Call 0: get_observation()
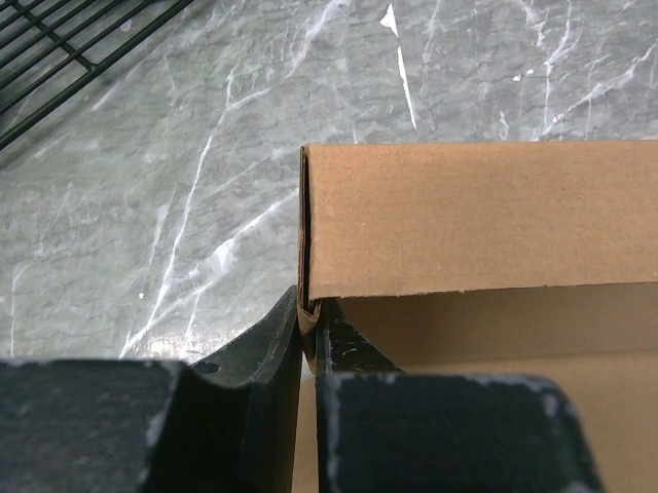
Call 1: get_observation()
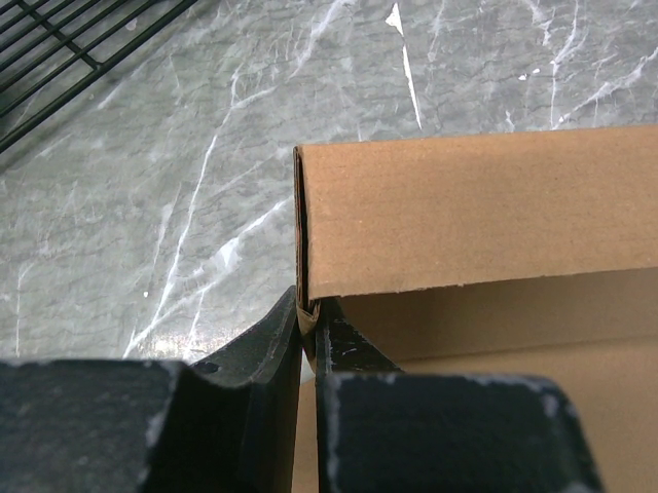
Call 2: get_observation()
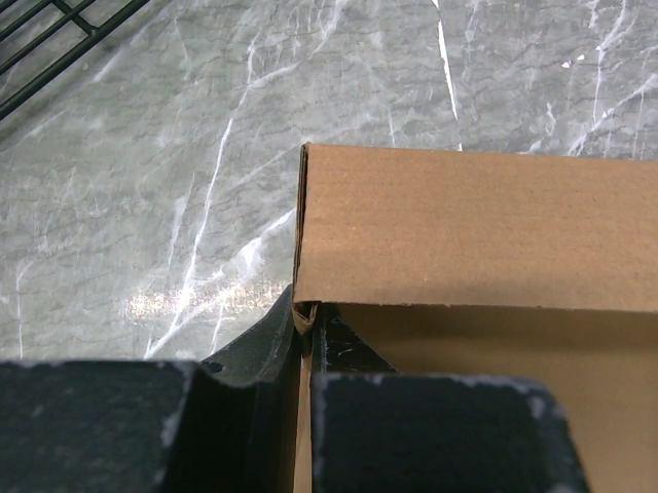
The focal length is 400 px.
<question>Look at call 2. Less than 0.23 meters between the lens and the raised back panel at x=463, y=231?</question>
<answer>Yes.</answer>
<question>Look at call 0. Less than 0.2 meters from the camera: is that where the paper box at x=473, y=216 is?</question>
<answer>Yes.</answer>
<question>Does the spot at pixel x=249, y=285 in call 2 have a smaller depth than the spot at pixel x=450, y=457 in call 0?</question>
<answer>No.</answer>
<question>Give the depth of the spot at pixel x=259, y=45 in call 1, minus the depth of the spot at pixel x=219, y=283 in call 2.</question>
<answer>0.065 meters.</answer>
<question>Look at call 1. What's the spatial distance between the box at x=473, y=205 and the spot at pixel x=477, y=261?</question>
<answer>0.015 meters.</answer>
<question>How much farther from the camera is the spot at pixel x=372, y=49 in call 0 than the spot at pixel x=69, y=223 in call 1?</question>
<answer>0.035 meters.</answer>
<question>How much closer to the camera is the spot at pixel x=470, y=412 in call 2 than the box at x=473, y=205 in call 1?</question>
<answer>0.069 meters.</answer>
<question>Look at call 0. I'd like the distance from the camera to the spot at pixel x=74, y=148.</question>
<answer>0.237 meters.</answer>
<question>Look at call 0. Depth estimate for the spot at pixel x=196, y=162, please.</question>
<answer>0.232 meters.</answer>
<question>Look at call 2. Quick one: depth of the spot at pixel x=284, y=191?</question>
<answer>0.205 meters.</answer>
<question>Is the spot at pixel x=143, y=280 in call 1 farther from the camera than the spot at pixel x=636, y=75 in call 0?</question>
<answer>No.</answer>
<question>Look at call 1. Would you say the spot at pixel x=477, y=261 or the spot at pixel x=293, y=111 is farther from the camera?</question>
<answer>The spot at pixel x=293, y=111.</answer>
